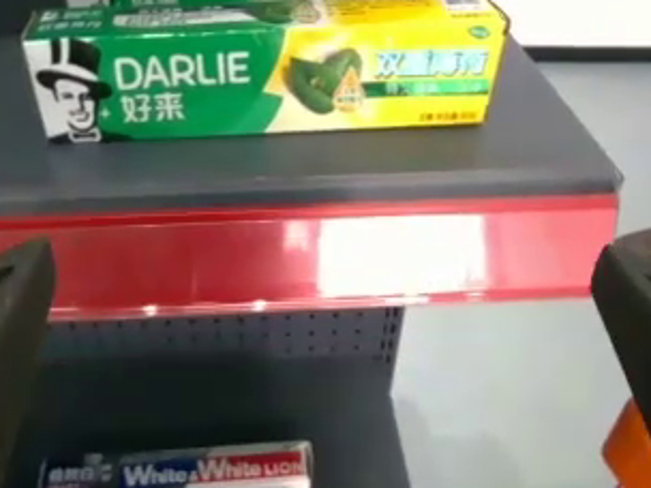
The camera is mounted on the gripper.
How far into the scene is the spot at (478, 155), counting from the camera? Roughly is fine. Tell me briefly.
29 centimeters.
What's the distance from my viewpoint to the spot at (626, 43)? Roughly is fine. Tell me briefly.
307 centimeters, roughly.
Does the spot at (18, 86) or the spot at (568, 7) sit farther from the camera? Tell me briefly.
the spot at (568, 7)
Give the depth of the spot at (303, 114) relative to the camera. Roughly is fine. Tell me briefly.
Around 30 centimeters.
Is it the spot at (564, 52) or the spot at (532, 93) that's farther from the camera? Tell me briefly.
The spot at (564, 52), I'd say.
